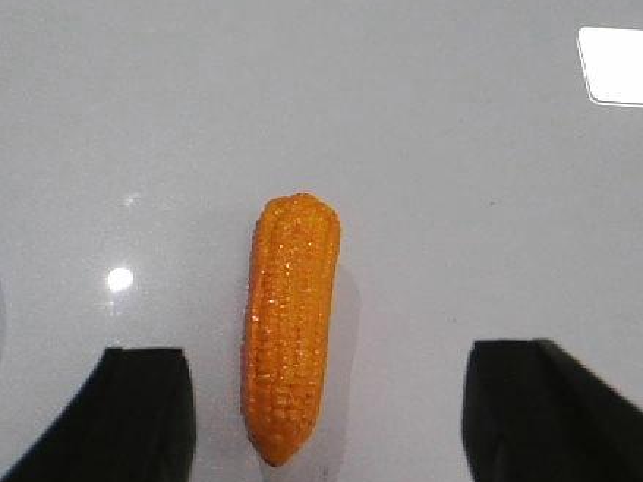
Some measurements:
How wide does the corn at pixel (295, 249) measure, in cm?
about 3.8 cm

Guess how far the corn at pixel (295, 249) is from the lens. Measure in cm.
about 36.2 cm

